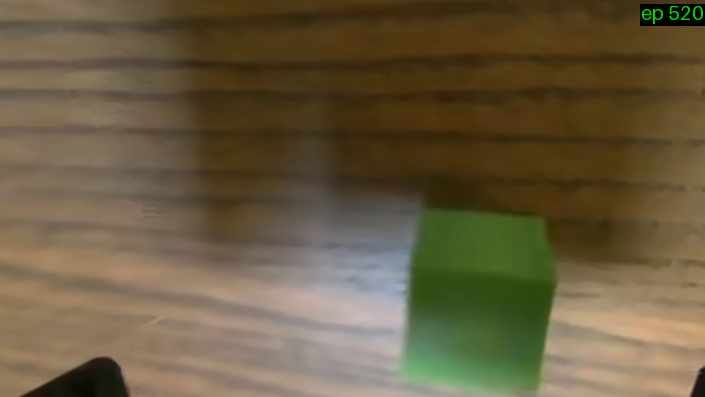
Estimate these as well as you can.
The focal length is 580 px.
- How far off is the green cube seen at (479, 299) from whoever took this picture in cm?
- 10.3 cm.
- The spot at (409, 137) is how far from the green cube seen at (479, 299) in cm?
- 3.9 cm.
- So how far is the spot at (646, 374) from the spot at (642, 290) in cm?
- 2.3 cm.
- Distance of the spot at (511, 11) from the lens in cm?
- 11.1 cm.
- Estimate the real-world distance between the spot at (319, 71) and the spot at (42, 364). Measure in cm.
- 11.4 cm.
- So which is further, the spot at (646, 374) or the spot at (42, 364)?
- The spot at (42, 364).
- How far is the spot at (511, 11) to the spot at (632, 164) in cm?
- 4.1 cm.
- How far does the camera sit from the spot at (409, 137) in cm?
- 12.3 cm.
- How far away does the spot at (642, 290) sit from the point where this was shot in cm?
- 12.4 cm.
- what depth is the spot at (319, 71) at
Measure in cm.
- 12.2 cm.
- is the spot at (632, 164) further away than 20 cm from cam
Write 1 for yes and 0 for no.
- 0
